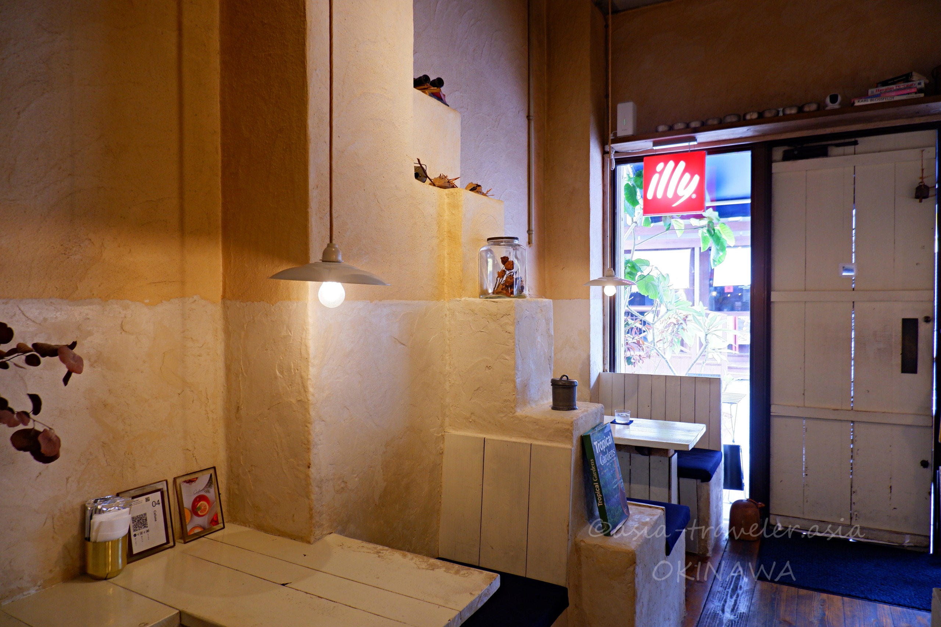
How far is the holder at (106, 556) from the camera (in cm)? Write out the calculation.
Opposite edges: (126, 534), (88, 574)
True size ~ 12.3 cm
Size in pixels = sqrt((126 - 88)**2 + (574 - 534)**2) = 55 px
Focal length ~ 600 px
Depth = focal length * true size / size in pixels = 600 * 12.3 / 55 = 134.2 cm
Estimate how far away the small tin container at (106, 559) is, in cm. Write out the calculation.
Opposite edges: (126, 534), (88, 574)
True size ~ 12.4 cm
Size in pixels = sqrt((126 - 88)**2 + (574 - 534)**2) = 55 px
Depth = focal length * true size / size in pixels = 600 * 12.4 / 55 = 135.3 cm
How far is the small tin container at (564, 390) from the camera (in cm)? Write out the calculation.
Opposite edges: (564, 374), (564, 410)
True size ~ 12.0 cm
Size in pixels = 410 - 374 = 36 px
Depth = focal length * true size / size in pixels = 600 * 12.0 / 36 = 200.0 cm
